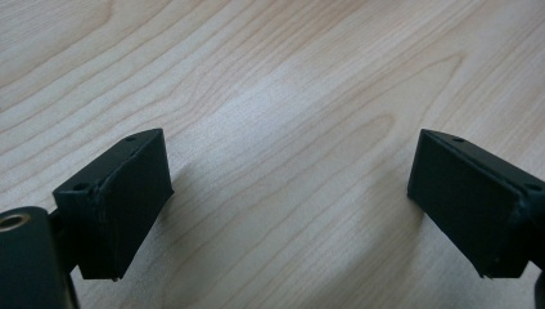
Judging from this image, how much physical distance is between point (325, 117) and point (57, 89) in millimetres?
113

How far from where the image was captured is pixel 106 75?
4.67 inches

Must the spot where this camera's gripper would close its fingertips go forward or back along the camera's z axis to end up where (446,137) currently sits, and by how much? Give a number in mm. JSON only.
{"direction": "back", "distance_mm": 25}

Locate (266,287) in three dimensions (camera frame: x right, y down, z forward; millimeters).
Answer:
(-2, 43, 90)

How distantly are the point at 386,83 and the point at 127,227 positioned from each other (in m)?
0.110

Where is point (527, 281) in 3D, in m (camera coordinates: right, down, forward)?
(0.083, 0.041, 0.090)

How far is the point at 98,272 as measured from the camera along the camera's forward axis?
63 mm

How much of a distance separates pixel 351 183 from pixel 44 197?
112 mm

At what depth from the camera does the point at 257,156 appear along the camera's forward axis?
106 mm

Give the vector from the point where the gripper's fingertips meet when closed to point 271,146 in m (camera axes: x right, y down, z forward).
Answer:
(-0.005, 0.001, 0.000)

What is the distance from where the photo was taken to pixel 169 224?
0.097 metres

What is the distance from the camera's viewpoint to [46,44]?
0.124 metres

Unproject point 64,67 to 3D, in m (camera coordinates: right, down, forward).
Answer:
(-0.090, -0.038, 0.120)

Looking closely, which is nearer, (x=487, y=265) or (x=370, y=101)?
(x=487, y=265)

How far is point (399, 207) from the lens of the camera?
3.93 inches

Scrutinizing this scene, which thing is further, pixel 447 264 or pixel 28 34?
pixel 28 34

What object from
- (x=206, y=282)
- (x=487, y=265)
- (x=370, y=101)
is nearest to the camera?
(x=487, y=265)

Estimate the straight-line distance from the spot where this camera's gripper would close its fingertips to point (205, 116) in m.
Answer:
0.034

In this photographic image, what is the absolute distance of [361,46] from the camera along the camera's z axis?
126 mm

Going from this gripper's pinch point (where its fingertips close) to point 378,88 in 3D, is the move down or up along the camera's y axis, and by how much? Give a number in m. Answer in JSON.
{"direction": "up", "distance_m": 0.024}

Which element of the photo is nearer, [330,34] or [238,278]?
[238,278]

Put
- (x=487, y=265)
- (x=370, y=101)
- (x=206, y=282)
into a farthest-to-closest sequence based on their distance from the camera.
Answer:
(x=370, y=101) > (x=206, y=282) > (x=487, y=265)

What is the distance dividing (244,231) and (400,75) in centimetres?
9.2

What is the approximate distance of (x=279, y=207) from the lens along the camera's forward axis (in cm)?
9.9

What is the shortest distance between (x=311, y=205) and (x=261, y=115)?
41 millimetres

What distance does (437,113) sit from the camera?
114mm

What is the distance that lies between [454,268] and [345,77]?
81mm
